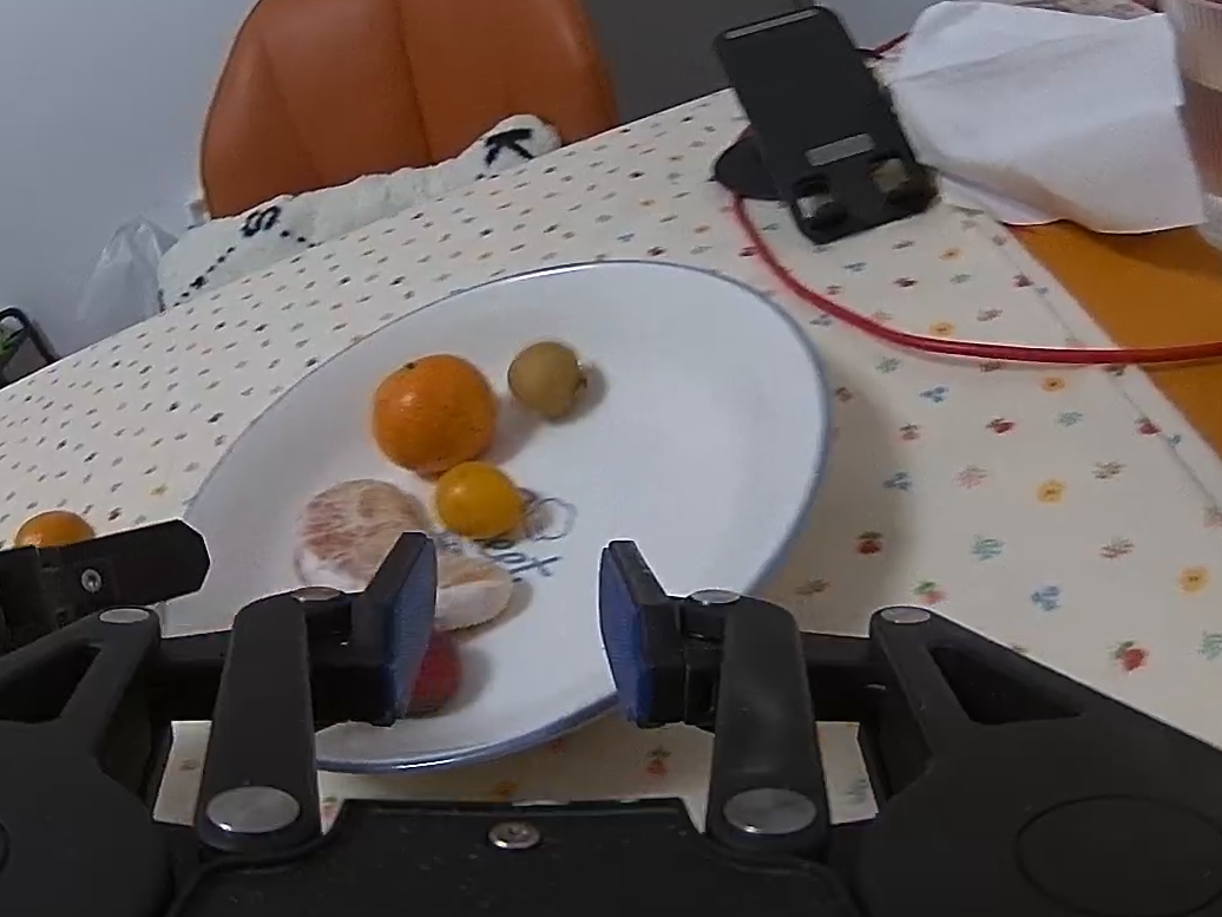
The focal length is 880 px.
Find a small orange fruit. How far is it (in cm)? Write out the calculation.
Position in the image: (478, 502)
Edge pixels: (436, 486), (523, 515)
Size in the image = √((523 - 436)² + (515 - 486)²) = 92 px
True size ≈ 2.8 cm
Depth = focal length · true size / size in the image = 880 · 2.8 / 92 = 26.8 cm
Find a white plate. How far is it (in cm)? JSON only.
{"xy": [695, 449], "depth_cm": 25.9}
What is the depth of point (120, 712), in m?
0.07
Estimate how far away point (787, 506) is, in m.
0.19
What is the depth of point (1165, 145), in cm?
22.3
